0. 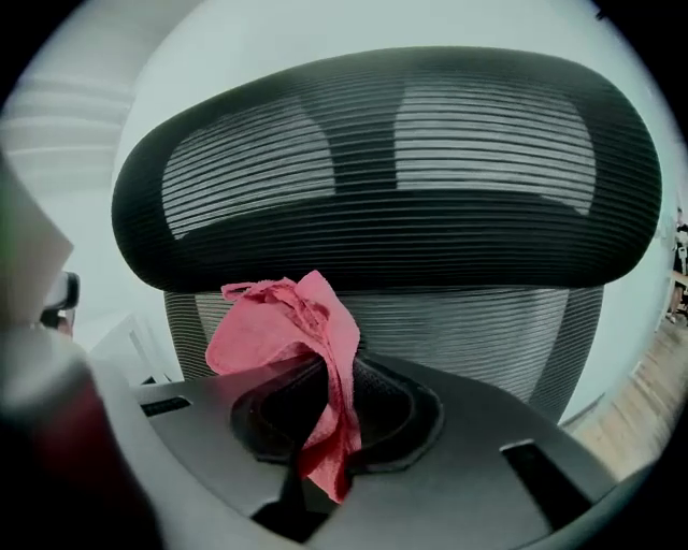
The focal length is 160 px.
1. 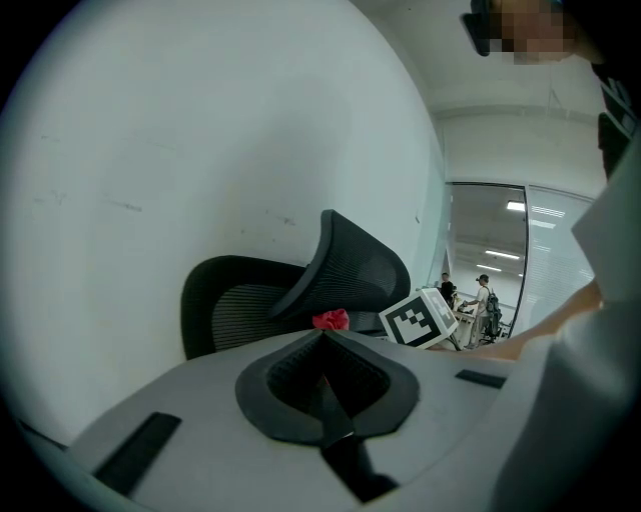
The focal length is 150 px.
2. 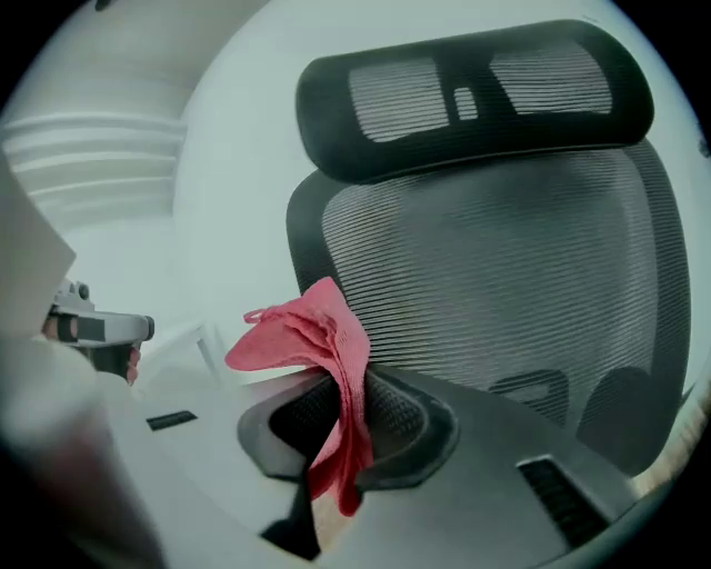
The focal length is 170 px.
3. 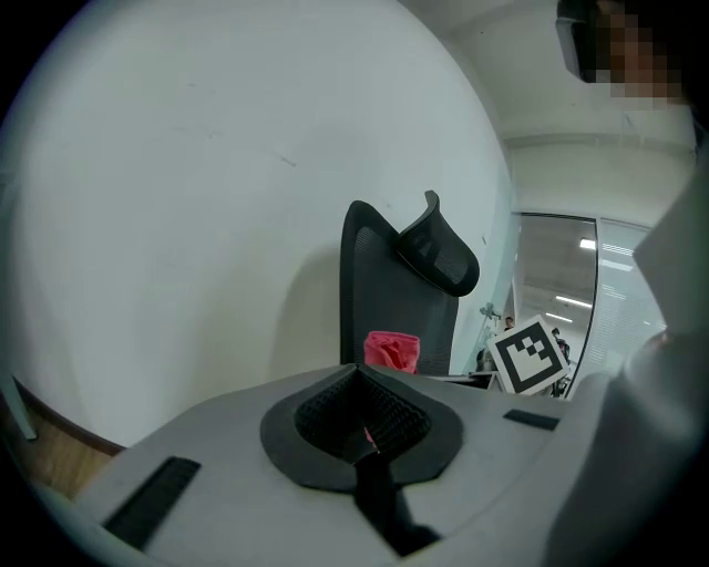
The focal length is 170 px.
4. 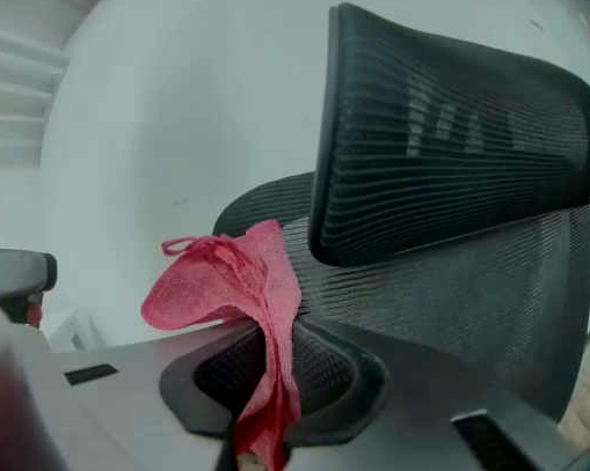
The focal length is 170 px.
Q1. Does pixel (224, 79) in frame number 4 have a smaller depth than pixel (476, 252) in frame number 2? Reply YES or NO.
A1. NO

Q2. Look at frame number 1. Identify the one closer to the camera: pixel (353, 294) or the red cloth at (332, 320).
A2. The red cloth at (332, 320)

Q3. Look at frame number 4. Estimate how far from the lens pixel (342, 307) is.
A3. 13.5 cm

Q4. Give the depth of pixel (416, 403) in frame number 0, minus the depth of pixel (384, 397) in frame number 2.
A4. -2.6 cm

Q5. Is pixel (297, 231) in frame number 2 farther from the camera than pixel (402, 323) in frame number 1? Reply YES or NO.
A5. YES

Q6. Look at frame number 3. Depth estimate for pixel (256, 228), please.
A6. 27.3 cm

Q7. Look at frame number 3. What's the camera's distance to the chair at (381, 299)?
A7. 31.4 cm

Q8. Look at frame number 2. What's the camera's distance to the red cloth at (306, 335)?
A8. 10.2 cm

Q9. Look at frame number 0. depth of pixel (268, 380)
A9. 6.2 cm

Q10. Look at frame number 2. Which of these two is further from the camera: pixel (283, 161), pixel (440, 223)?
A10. Pixel (283, 161)

